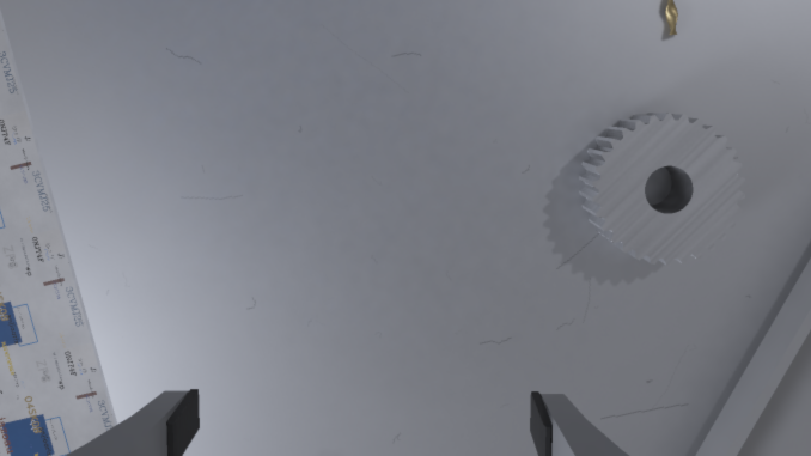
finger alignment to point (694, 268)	10 centimetres right and 1 centimetre up
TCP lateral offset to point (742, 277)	12 centimetres right
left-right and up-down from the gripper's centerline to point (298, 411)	3 centimetres left and 4 centimetres down
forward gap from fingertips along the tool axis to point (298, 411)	8 centimetres
